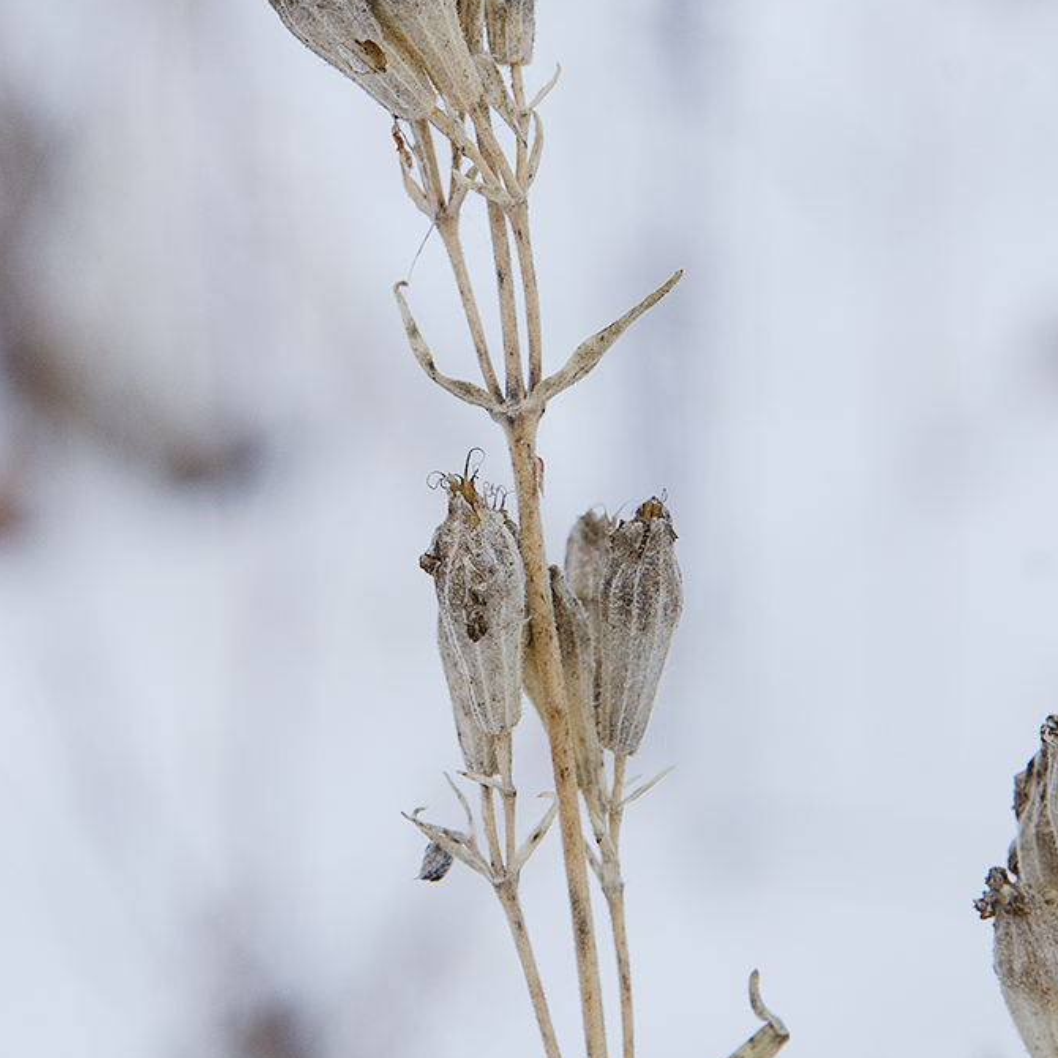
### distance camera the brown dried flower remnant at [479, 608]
Its depth is about 9.9 centimetres.

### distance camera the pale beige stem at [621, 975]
Its depth is about 10.6 centimetres.

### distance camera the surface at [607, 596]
Its depth is about 10.7 centimetres.

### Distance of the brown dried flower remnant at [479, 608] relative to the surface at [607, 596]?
Just about 1.1 centimetres.

